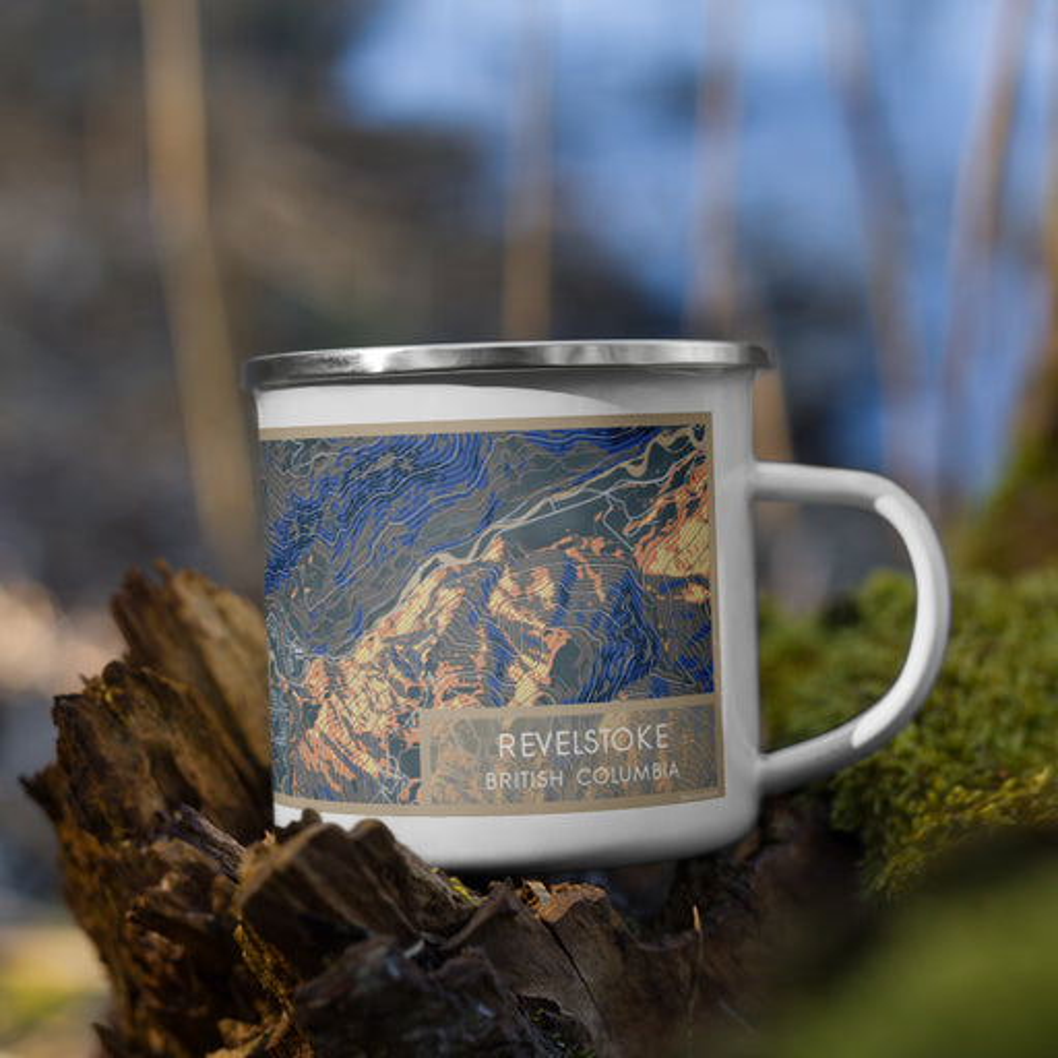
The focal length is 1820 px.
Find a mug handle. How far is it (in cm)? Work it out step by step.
Location: (924, 629)
Endpoints: (862, 757), (870, 476)
Size in the image = √((870 − 862)² + (757 − 476)²) = 281 px
Physical size ≈ 4.7 cm
Distance from the camera = focal length × physical size ÷ size in the image = 1820 × 4.7 ÷ 281 = 30.4 cm
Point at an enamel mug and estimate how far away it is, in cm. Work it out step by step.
Location: (536, 596)
Endpoints: (263, 521), (926, 689)
Size in the image = √((926 − 263)² + (689 − 521)²) = 684 px
Physical size ≈ 10.8 cm
Distance from the camera = focal length × physical size ÷ size in the image = 1820 × 10.8 ÷ 684 = 28.7 cm
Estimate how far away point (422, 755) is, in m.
0.285
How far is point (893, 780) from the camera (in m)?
0.328
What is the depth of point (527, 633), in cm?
28.3
